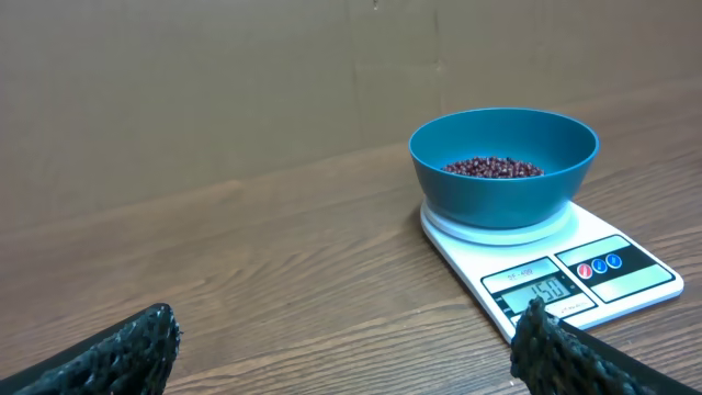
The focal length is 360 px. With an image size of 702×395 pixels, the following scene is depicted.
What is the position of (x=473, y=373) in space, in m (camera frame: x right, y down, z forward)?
(0.085, 0.124, 0.250)

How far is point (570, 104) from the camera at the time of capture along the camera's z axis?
2.170 feet

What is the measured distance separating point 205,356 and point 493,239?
0.268 meters

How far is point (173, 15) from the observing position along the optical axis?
19.00 inches

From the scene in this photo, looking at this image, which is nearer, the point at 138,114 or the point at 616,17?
the point at 138,114

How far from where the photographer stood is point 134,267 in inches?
16.61

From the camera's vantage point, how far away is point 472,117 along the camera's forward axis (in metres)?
0.409

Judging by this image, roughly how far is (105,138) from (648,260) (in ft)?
2.217

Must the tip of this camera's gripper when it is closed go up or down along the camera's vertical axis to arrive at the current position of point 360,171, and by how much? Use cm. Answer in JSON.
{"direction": "up", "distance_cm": 7.5}

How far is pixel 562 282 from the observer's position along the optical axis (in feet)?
0.937

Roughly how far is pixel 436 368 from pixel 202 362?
187mm

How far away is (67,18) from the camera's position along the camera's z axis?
0.457 meters

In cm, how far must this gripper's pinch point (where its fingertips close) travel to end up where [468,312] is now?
23.2

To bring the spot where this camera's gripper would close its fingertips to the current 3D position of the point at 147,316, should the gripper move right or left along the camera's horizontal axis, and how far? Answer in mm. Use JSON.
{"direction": "left", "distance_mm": 48}

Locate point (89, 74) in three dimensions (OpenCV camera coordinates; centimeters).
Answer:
(-36.6, -17.3, 49.0)

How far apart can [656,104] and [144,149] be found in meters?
0.850

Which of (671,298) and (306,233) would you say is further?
(306,233)

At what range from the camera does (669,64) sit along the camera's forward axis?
2.291 feet

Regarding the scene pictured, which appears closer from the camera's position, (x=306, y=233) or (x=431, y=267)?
(x=431, y=267)

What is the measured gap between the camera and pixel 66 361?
63 mm

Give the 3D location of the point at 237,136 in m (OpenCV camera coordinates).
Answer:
(-0.186, -0.100, 0.574)

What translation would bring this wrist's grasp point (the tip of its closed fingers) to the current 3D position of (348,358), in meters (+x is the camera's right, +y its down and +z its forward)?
(-0.003, 0.090, 0.180)

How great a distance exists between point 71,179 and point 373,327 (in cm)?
53.3

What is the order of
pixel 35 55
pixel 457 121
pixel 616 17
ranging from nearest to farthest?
pixel 457 121, pixel 35 55, pixel 616 17

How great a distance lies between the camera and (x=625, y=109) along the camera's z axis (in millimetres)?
608

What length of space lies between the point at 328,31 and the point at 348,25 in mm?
31

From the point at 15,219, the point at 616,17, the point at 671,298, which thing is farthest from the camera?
the point at 616,17
